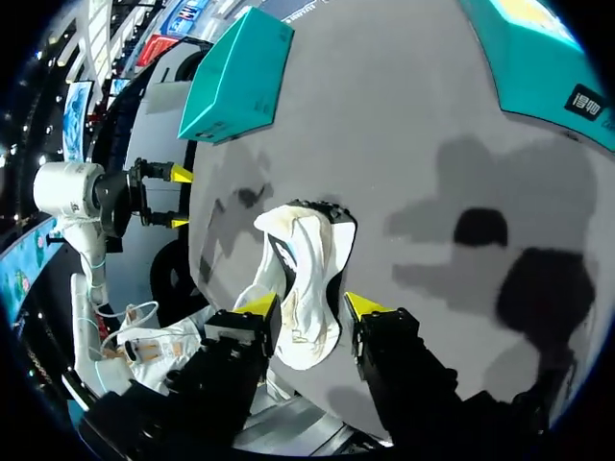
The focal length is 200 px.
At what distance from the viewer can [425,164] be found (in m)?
0.205

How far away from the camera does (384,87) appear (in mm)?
229

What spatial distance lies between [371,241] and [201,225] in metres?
0.674

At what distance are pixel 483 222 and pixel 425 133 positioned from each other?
0.123 m

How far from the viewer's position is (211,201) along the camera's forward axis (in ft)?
2.034

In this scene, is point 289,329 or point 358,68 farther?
point 358,68

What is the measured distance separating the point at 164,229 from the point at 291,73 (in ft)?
8.017

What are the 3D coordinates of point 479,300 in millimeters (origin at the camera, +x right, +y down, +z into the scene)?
(189, 89, 160)

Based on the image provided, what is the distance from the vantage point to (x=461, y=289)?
0.579 feet

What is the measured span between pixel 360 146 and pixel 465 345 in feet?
0.992

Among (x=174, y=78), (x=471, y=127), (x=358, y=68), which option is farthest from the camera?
(x=174, y=78)

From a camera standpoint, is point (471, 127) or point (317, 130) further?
point (317, 130)

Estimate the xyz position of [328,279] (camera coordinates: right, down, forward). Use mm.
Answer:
(22, 81, 273)

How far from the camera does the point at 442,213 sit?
19.5 cm

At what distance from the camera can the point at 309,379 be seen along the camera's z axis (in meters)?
0.342

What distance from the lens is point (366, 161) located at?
0.258 meters

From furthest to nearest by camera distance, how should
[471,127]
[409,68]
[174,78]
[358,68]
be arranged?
[174,78] > [358,68] > [409,68] > [471,127]

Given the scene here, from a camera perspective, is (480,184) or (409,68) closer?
(480,184)

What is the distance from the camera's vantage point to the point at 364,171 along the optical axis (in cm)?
26.0

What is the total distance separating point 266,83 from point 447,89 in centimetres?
34.6

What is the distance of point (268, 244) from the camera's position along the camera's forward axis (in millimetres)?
269

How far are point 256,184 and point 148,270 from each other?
8.164ft

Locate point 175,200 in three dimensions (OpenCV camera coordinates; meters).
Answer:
(-1.661, -0.259, 2.072)
